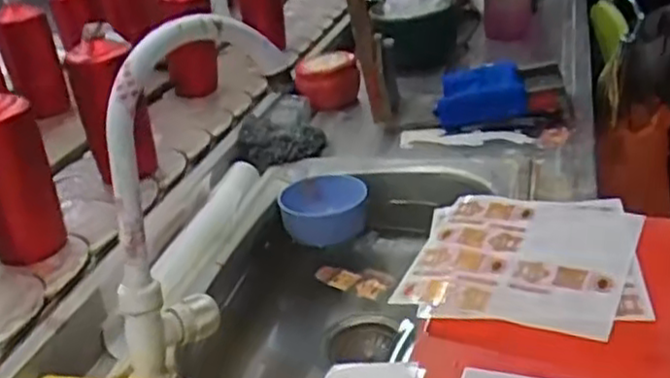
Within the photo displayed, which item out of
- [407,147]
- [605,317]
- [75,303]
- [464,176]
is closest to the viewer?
[605,317]

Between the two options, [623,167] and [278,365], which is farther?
[623,167]

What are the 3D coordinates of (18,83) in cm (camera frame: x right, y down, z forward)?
(-53.1, -17.8, 119.9)

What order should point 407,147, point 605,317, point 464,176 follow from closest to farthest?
point 605,317 < point 464,176 < point 407,147

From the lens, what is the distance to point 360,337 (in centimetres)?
78.6

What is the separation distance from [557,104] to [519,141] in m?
0.090

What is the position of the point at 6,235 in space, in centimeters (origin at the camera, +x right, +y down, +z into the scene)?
(-35.5, 5.0, 77.2)

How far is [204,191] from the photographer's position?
87.5cm

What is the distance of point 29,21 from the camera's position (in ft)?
3.691

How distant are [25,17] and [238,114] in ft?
1.232

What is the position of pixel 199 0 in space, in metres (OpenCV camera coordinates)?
(-0.224, -0.312, 1.178)

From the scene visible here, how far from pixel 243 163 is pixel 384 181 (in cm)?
19.0

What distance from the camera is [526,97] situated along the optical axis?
1030 mm

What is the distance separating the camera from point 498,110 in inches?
40.66

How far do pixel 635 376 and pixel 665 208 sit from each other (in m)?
0.710

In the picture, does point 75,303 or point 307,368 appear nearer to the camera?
point 75,303

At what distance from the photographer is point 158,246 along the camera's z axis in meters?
0.825

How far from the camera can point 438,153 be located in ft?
3.173

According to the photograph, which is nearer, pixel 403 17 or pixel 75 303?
pixel 75 303

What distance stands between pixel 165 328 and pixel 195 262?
18.2 centimetres

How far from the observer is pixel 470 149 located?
0.965 m

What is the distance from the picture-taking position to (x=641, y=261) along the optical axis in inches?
25.87

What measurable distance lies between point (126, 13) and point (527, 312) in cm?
105.9
